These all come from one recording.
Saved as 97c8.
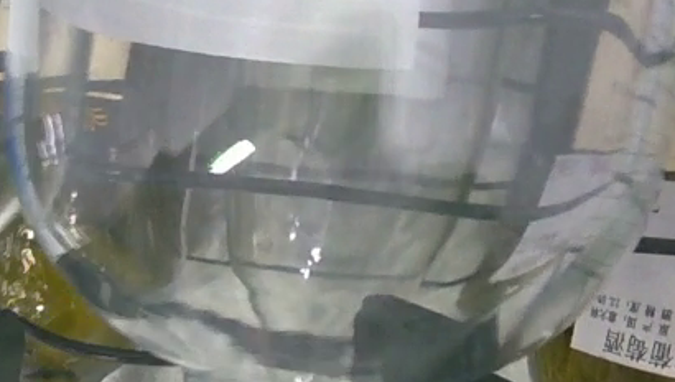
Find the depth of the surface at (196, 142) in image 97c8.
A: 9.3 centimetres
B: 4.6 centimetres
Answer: A
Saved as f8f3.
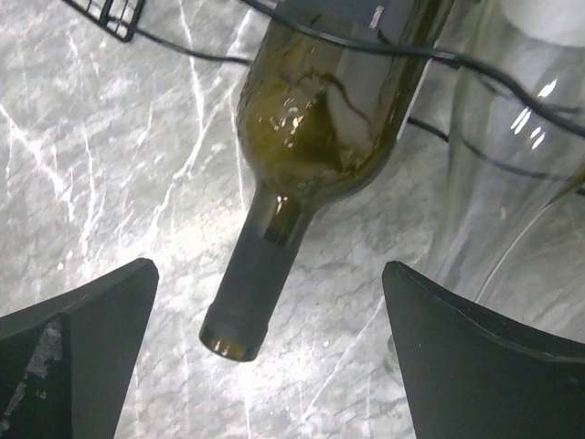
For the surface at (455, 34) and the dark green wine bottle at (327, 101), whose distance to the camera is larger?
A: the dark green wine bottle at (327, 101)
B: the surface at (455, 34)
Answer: B
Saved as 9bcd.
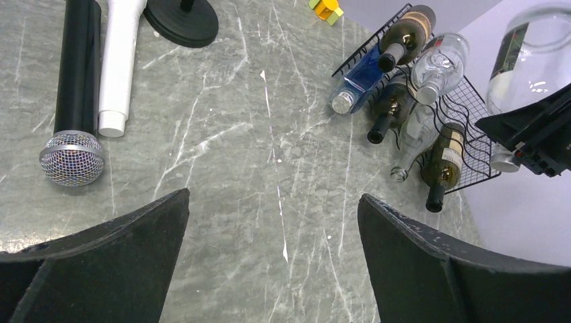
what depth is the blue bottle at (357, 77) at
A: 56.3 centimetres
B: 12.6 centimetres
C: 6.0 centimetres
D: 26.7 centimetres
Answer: A
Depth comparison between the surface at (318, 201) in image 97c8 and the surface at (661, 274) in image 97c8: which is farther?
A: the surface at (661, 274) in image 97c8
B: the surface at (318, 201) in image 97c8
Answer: A
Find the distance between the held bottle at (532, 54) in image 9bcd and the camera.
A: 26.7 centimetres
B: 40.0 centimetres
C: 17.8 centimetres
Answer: B
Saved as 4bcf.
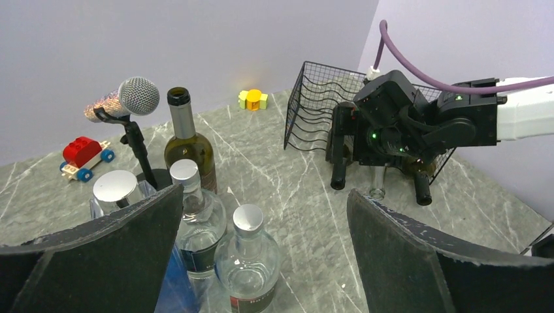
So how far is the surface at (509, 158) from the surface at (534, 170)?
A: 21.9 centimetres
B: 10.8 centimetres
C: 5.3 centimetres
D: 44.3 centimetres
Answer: C
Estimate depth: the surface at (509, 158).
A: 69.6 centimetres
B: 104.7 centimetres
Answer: A
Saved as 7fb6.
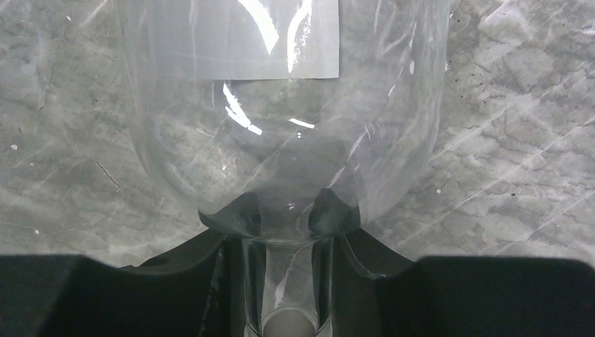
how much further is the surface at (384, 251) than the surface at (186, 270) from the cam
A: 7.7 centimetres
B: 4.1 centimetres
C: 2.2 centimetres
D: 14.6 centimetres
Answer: C
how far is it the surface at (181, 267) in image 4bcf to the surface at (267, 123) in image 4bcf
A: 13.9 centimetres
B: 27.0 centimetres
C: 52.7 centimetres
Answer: C
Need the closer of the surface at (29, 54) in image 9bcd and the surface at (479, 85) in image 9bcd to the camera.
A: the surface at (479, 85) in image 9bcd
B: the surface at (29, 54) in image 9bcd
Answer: B
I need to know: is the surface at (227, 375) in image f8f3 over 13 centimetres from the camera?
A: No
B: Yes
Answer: B
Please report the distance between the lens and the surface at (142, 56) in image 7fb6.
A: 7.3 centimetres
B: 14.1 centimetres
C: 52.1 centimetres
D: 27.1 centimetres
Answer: B
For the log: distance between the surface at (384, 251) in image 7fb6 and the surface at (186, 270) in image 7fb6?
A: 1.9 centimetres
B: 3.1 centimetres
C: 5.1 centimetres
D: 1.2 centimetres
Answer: C
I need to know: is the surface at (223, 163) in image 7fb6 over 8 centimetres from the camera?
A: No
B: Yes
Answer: B
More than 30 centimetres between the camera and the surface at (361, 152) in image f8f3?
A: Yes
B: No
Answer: B
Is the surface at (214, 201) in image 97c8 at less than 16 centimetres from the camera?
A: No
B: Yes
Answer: B
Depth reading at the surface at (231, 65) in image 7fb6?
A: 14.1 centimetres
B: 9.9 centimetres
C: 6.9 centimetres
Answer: A
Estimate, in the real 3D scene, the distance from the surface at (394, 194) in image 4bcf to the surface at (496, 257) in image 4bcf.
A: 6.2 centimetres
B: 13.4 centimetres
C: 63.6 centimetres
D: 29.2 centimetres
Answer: C
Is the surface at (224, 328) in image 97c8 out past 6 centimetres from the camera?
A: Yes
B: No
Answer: A
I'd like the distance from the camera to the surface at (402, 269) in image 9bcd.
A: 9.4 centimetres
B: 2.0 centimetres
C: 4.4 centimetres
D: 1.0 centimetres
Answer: A
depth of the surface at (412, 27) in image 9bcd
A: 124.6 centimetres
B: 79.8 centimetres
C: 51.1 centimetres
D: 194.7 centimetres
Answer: C
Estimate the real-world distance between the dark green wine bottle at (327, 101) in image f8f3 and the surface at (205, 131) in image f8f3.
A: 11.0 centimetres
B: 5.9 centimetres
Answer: A
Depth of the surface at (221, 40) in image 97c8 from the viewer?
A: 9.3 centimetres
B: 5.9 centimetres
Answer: A
